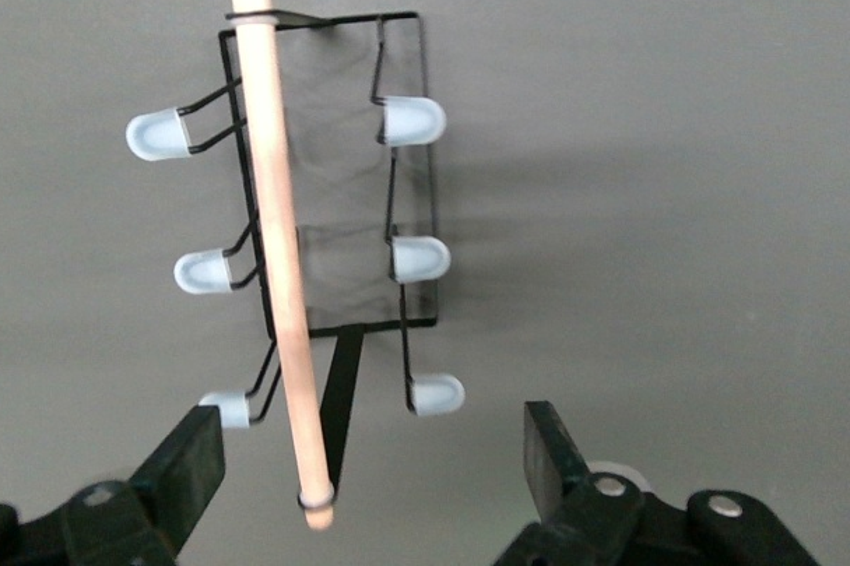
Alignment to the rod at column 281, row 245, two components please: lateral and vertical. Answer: 4.1 cm to the left, then 5.4 cm up.
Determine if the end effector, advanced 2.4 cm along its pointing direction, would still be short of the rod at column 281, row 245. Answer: Yep.
